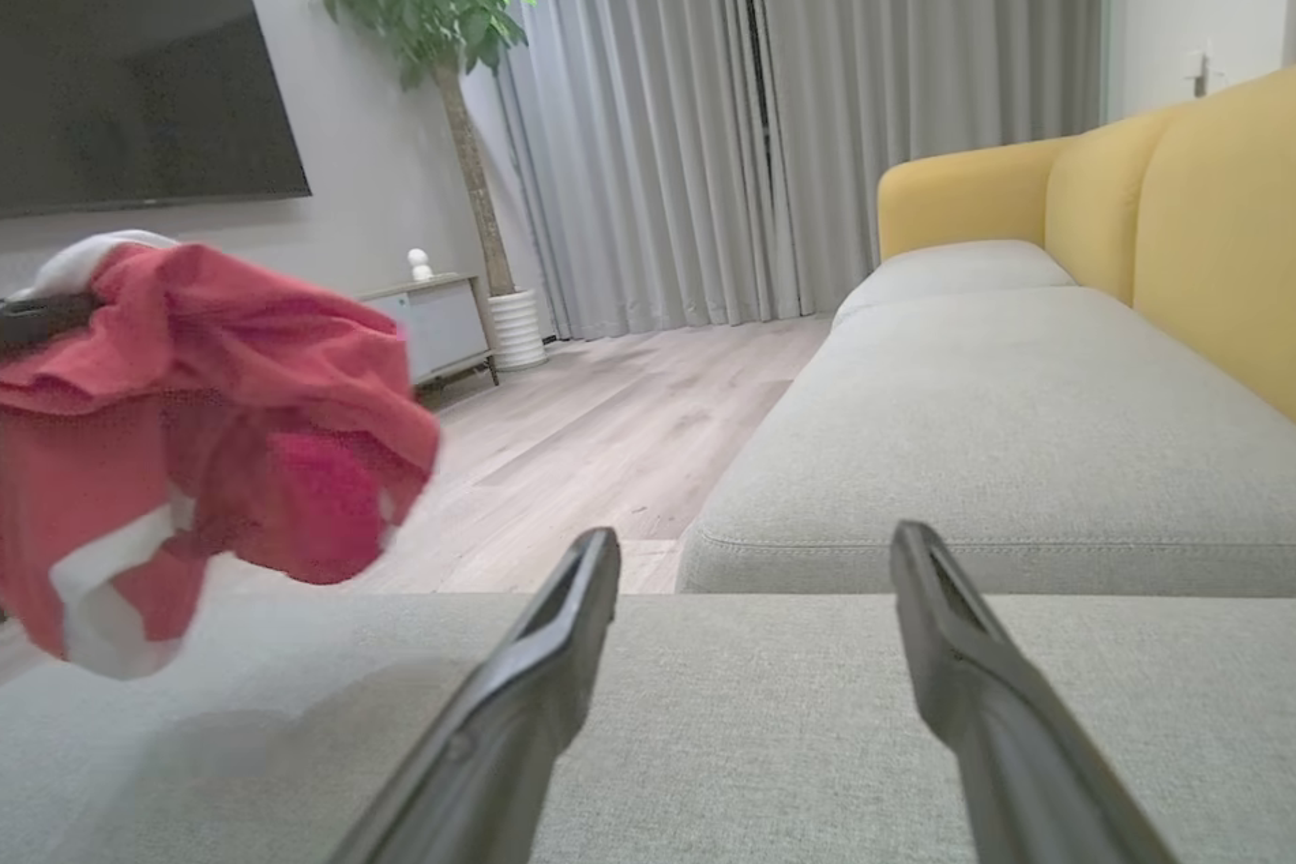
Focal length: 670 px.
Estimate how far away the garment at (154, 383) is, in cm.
26.9
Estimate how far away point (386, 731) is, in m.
0.32
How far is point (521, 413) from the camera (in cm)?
248.2
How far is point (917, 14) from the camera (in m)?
2.95
